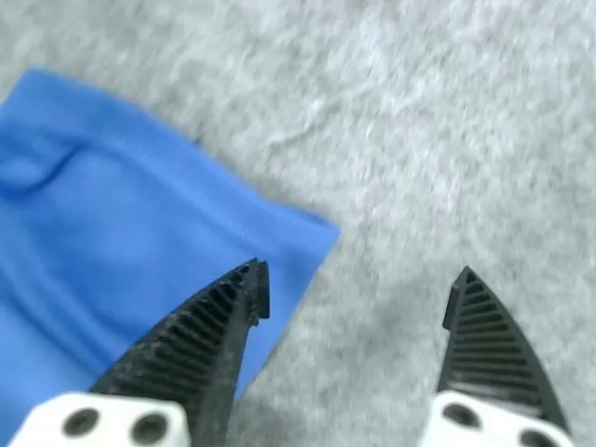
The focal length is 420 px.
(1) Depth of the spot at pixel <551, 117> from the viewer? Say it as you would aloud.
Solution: thirteen centimetres
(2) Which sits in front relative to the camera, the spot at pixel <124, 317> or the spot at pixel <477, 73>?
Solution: the spot at pixel <477, 73>
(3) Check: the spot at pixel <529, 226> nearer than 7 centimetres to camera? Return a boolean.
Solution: false
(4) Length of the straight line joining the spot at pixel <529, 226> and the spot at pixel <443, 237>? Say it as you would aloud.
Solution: three centimetres
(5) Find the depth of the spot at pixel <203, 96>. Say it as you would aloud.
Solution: thirteen centimetres
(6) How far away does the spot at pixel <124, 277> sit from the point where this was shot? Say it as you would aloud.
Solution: fifteen centimetres
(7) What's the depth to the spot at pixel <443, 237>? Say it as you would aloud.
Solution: fifteen centimetres
